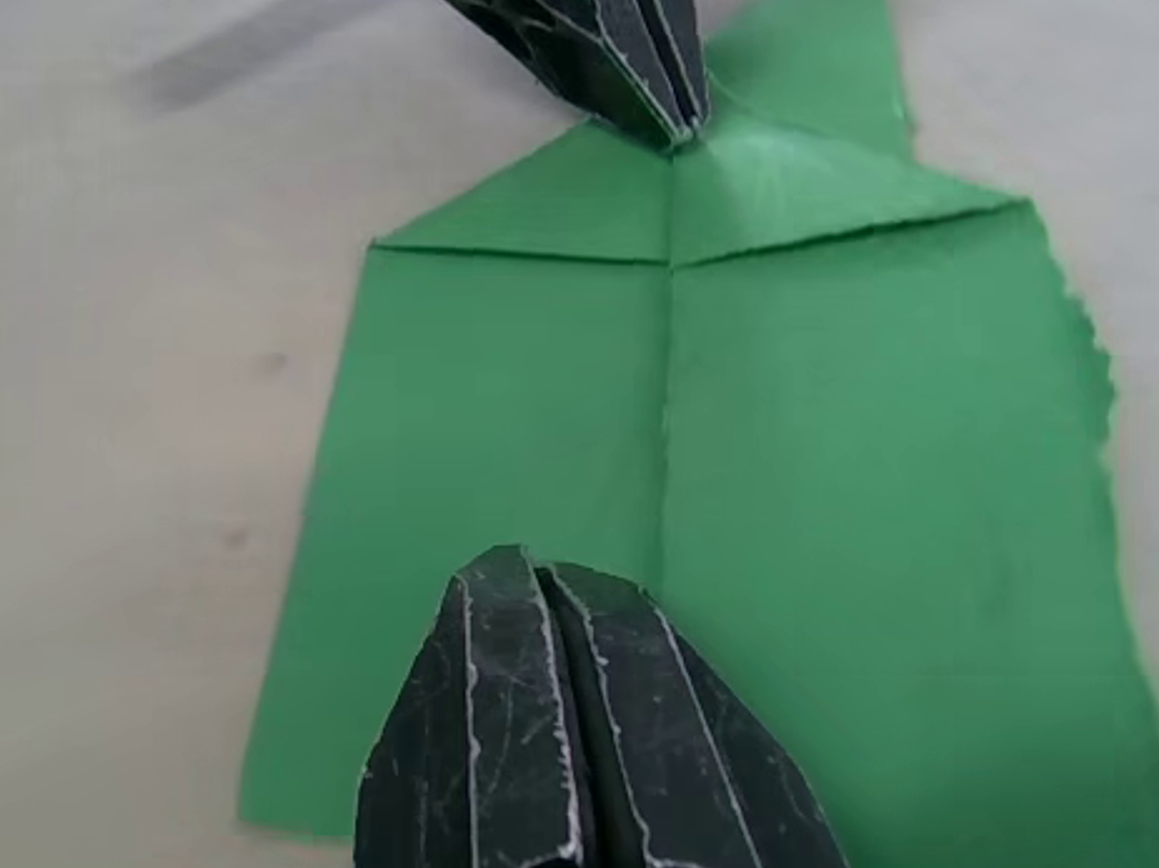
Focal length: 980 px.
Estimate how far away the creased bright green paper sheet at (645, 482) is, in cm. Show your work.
Actual span ≈ 9.2 cm
Edges: (294, 552), (1112, 390)
Apparent span = √((1112 − 294)² + (552 − 390)²) = 834 px
Depth = focal length × actual span / apparent span = 980 × 9.2 / 834 = 10.8 cm
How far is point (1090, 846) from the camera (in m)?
0.083
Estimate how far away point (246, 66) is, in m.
0.158
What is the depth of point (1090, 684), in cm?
9.0
